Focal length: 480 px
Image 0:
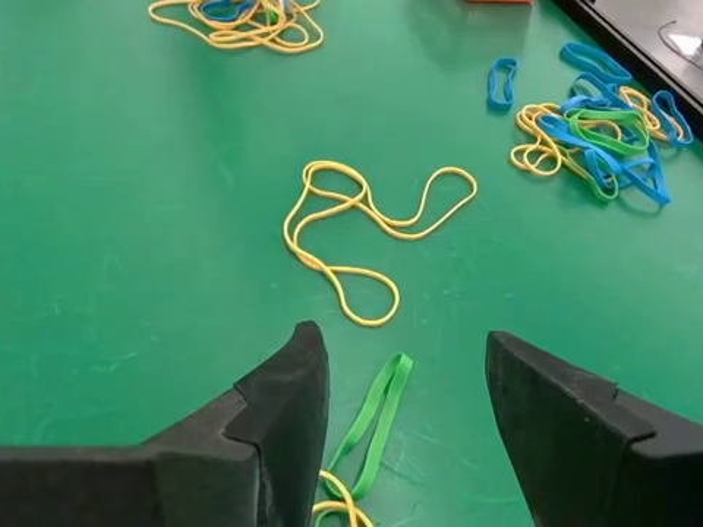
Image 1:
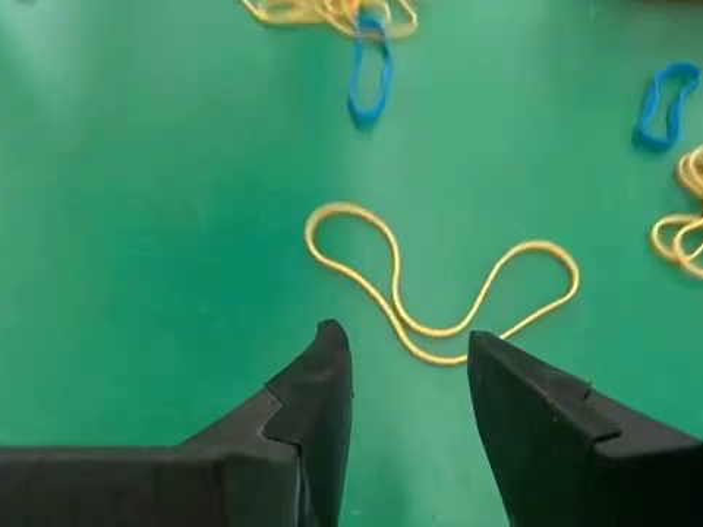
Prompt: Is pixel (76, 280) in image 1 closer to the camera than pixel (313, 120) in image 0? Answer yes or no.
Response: Yes

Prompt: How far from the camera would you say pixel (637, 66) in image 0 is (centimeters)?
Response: 45.3 centimeters

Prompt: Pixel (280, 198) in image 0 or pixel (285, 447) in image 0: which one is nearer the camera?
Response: Pixel (285, 447) in image 0

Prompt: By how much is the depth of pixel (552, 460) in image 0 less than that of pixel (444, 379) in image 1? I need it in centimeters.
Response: 10.2 centimeters

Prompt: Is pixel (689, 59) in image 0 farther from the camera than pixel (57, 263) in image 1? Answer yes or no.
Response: Yes

